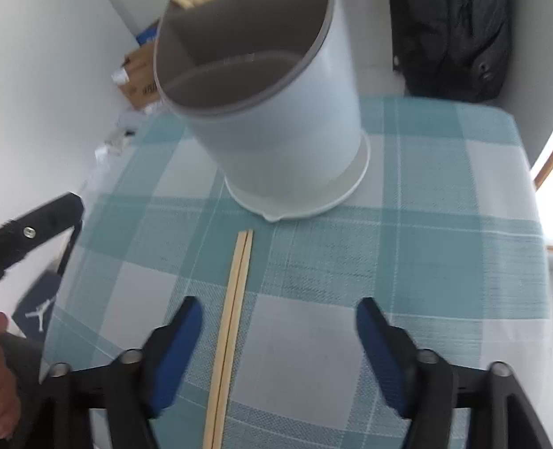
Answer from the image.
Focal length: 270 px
camera distance difference the spot at pixel (71, 164) vs the teal checked cloth at pixel (428, 241)	67.8cm.
more distant: the grey utensil holder at pixel (282, 135) or the spot at pixel (107, 151)	The spot at pixel (107, 151).
the spot at pixel (272, 446) camera range	12.6cm.
measured depth of the spot at pixel (438, 259)	15.3cm.
